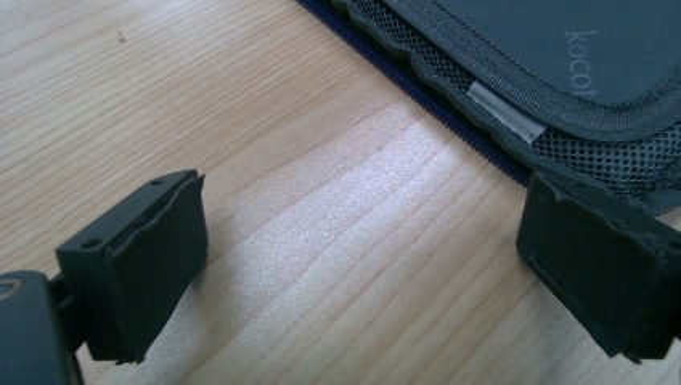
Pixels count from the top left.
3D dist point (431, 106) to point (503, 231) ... 0.046 m.
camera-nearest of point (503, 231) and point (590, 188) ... Point (590, 188).
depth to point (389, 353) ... 0.087 m.
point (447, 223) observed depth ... 0.101 m.
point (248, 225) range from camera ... 0.100 m.
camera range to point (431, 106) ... 0.115 m.
